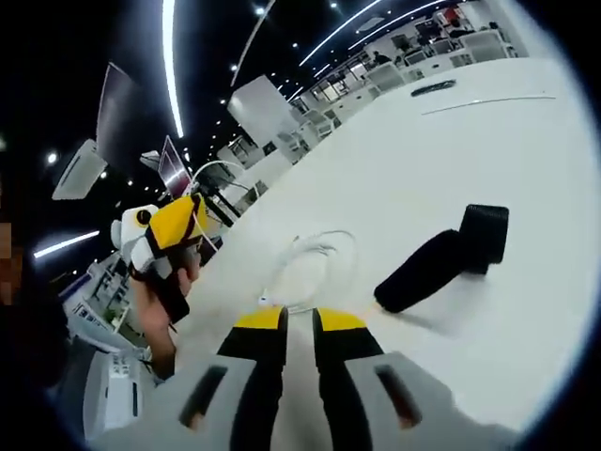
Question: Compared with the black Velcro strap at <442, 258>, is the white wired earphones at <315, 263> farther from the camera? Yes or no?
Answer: Yes

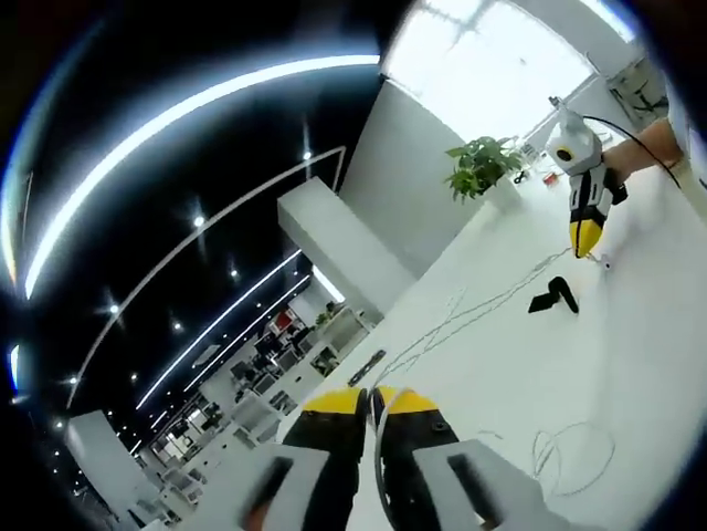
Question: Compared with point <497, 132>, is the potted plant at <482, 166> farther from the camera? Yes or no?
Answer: No

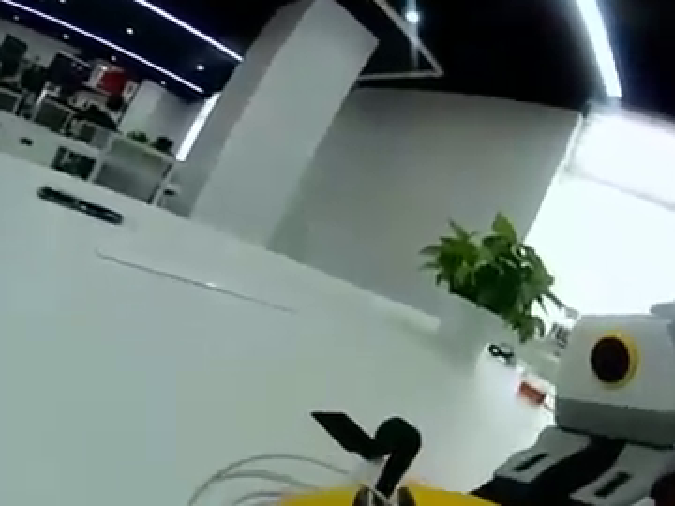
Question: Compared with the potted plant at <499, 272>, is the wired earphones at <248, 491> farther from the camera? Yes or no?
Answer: No

